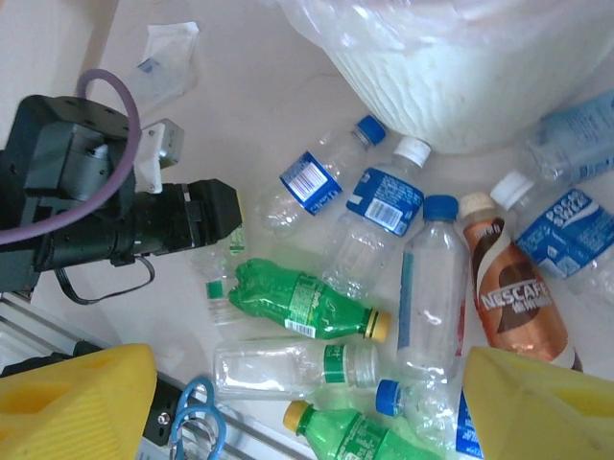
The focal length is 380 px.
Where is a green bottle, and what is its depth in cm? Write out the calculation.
Pixel: (286, 296)
Opposite edges: (238, 279), (387, 334)
Apparent size = √((387 - 238)² + (334 - 279)²) = 159 px
Physical size ≈ 15.7 cm
Distance = focal length × physical size / apparent size = 380 × 15.7 / 159 = 37.5 cm
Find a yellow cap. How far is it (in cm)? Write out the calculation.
Pixel: (297, 407)
Opposite edges: (287, 428), (301, 401)
Apparent size = √((301 - 287)² + (428 - 401)²) = 30 px
Physical size ≈ 2.9 cm
Distance = focal length × physical size / apparent size = 380 × 2.9 / 30 = 36.7 cm
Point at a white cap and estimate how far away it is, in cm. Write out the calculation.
Pixel: (510, 189)
Opposite edges: (502, 179), (520, 197)
Apparent size = √((520 - 502)² + (197 - 179)²) = 25 px
Physical size ≈ 2.1 cm
Distance = focal length × physical size / apparent size = 380 × 2.1 / 25 = 31.9 cm
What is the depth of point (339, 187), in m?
0.384
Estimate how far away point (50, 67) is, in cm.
63.0
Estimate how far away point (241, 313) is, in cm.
42.9
